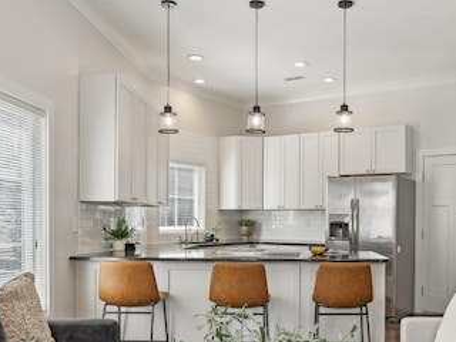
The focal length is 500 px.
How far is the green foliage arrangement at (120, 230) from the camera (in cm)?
473.0
